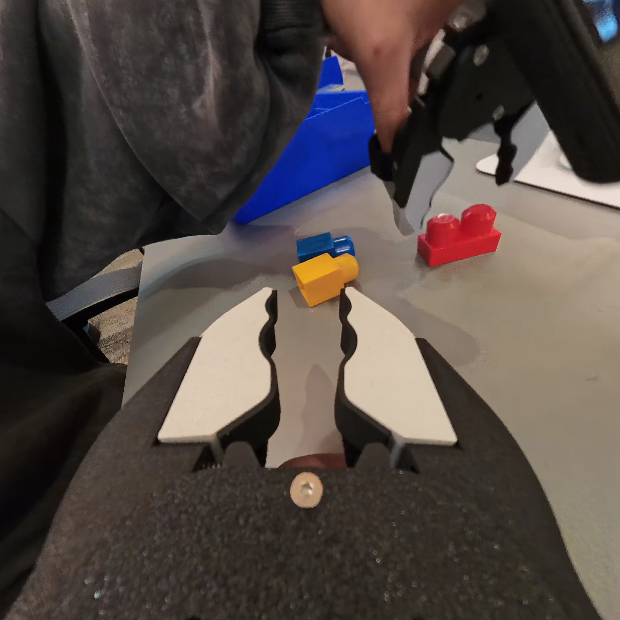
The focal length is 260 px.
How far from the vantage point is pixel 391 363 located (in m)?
0.083

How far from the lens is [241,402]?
0.070m

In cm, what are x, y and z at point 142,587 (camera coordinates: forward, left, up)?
(3.8, 2.5, -4.1)

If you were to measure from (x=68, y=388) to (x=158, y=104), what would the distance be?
26.5 centimetres

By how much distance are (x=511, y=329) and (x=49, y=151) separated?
36.6 cm

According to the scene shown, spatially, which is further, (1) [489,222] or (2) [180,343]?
(2) [180,343]

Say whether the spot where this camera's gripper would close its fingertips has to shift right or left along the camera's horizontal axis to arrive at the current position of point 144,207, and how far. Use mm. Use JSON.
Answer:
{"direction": "left", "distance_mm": 147}

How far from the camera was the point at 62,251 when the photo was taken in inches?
9.19

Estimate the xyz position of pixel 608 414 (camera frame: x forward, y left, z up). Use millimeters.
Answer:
(141, -162, -57)

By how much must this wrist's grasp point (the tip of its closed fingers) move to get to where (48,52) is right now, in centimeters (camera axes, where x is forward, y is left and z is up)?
(2.8, 17.1, 16.0)

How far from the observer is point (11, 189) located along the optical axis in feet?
0.605

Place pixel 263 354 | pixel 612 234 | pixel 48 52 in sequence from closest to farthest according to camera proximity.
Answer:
pixel 263 354
pixel 48 52
pixel 612 234

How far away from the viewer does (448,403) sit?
0.070 m

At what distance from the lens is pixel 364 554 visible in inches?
1.64

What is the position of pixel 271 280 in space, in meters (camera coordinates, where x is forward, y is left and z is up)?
(0.298, 0.045, 0.034)

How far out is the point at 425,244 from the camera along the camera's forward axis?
9.91 inches

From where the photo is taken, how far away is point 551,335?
17.9 centimetres

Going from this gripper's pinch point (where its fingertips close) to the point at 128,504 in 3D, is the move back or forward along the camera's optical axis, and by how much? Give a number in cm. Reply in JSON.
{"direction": "back", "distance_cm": 9.3}

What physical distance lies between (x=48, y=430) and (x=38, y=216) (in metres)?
0.175

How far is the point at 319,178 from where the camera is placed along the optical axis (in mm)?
432

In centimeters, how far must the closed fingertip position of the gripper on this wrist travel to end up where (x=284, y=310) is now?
11.7

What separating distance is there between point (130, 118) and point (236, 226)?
24.9 centimetres

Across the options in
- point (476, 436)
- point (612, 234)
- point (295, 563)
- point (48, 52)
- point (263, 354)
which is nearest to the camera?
point (295, 563)

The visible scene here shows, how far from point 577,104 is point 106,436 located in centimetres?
17.2

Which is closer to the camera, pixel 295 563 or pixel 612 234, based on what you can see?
pixel 295 563

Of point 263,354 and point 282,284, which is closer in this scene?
point 263,354

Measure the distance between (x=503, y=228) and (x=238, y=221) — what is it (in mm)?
347
